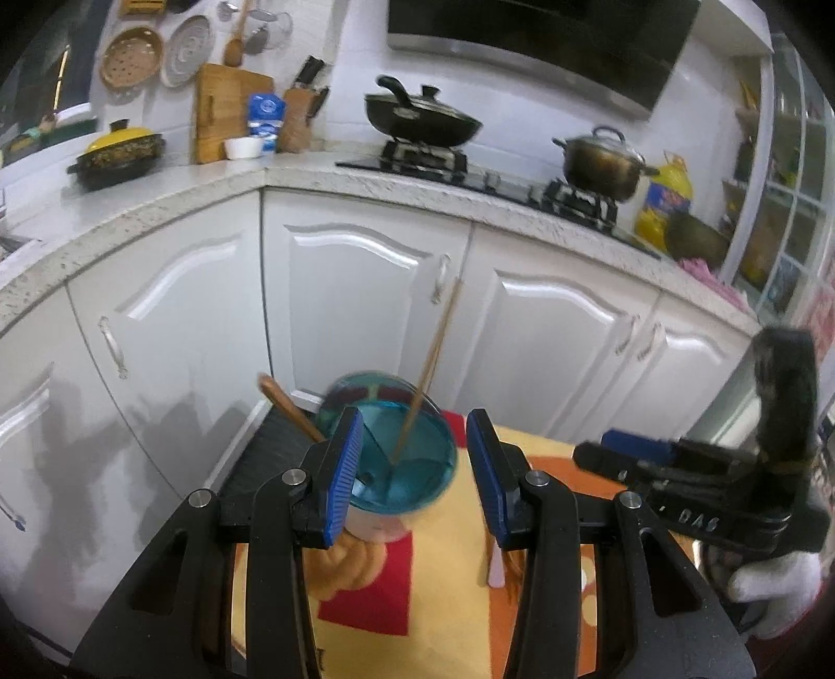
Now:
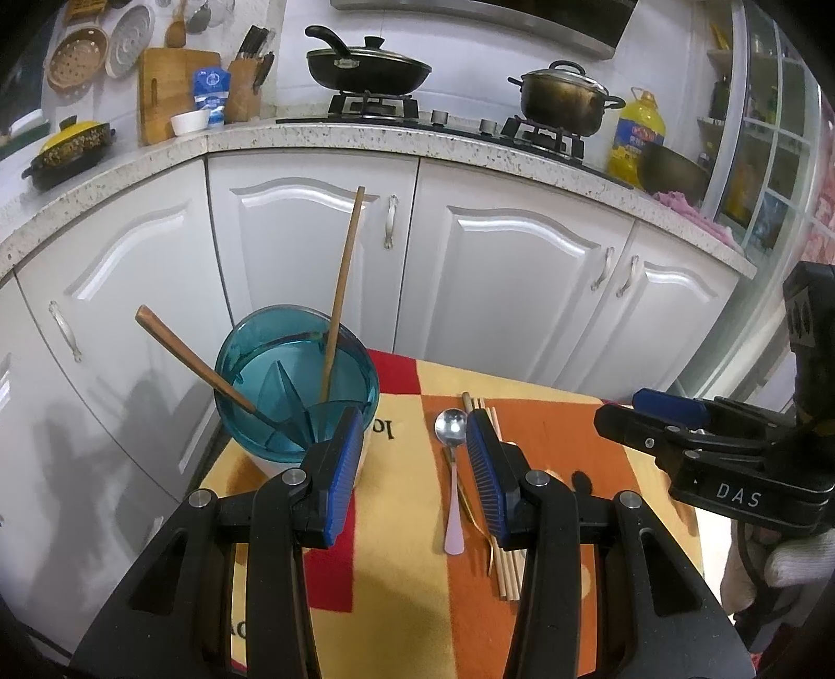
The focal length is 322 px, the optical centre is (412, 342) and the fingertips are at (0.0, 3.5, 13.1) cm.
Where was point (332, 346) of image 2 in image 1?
[415, 411]
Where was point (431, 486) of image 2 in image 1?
[478, 527]
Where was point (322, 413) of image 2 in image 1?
[402, 470]
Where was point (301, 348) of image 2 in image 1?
[384, 409]
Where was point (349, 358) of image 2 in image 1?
[429, 422]
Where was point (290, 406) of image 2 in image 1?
[371, 460]
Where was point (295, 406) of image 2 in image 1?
[378, 462]
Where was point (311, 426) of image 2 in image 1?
[390, 480]
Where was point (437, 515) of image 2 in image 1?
[482, 553]
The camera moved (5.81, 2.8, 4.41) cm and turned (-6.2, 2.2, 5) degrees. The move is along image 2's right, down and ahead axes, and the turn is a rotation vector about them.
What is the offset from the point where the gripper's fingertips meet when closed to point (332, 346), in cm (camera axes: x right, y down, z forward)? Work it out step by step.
In image 1: (415, 411)
Lens distortion: small
With the camera's turn undone = (415, 411) rotated by (6.2, -2.2, -5) degrees = (407, 375)
Disparity in x = 407 − 332 = 75 px
Pixels from centre = 407 − 412 = -5 px
Depth = (focal length × move right − pixels from centre × move ahead) / disparity = (322 × 5.81 − (-5) × 4.41) / 75 = (1870.82 − (-22.05)) / 75 = 1892.87 / 75 = 25.2 cm
Right of the camera ≈ -6.4 cm
Down from the camera ≈ 0.4 cm
From the fingertips = (right, down, depth) − fingertips = (-6.4, 0.4, 25.2) − (0.0, 3.5, 13.1) = (-6.4, -3.1, 12.1) cm
Would the fingertips close on that exact spot? no
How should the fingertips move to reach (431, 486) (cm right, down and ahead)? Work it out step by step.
In image 1: (478, 527)
Lens distortion: too large to triangulate
Depth by eye ≈ 29.2 cm
Right of the camera ≈ 1.8 cm
Down from the camera ≈ 14.1 cm
From the fingertips = (right, down, depth) − fingertips = (1.8, 14.1, 29.2) − (0.0, 3.5, 13.1) = (1.8, 10.6, 16.1) cm
Would the fingertips close on that exact spot? no
